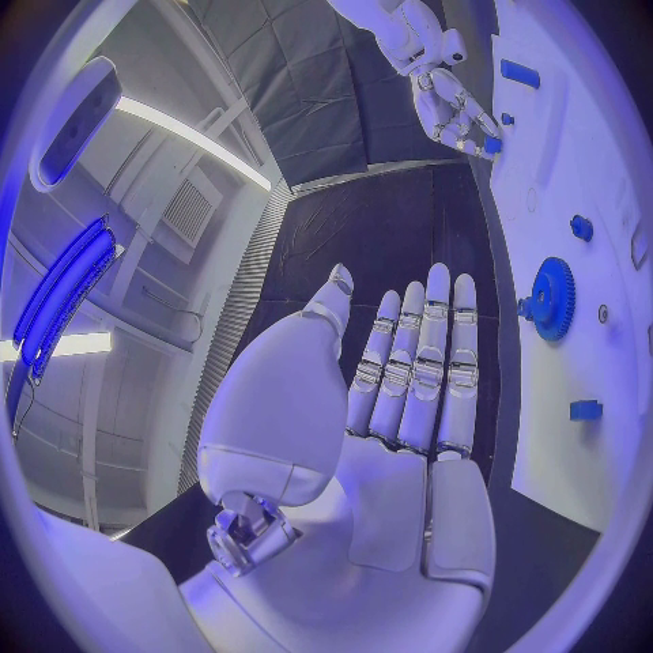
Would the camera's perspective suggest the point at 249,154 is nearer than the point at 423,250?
No

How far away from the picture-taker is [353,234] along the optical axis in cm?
96.2

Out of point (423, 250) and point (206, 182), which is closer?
point (423, 250)

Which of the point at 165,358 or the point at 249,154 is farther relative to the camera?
the point at 249,154

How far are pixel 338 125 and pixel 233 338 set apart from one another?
54.73 inches

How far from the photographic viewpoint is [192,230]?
1638 millimetres

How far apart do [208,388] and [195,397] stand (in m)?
0.26

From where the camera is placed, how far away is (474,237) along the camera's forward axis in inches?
23.87

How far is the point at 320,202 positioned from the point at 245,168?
92.9cm

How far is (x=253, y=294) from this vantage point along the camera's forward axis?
1.30 m

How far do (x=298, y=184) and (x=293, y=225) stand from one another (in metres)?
0.31

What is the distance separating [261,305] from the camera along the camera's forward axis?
46.68 inches

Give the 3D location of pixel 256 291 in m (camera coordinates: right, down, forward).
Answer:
(-0.541, -0.215, 1.291)

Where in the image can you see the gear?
(551,298)

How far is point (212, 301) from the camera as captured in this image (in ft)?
5.38

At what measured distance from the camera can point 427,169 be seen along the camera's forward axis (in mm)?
857

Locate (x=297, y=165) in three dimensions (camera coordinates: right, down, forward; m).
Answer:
(-0.248, -0.991, 1.193)

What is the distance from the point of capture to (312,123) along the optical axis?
3.039ft
